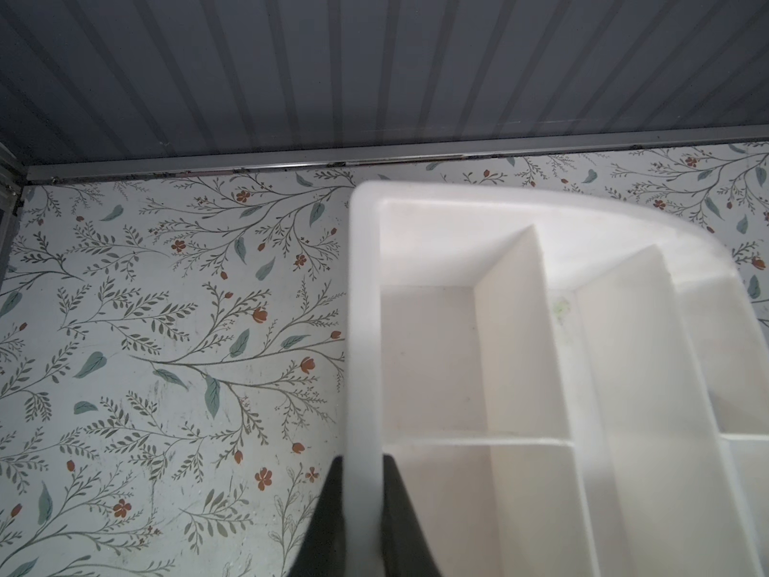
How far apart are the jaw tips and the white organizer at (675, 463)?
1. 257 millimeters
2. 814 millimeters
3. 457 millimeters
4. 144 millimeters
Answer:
4
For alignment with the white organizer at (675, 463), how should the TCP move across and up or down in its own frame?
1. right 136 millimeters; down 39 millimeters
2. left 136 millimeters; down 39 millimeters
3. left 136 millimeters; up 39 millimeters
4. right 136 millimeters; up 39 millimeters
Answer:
1
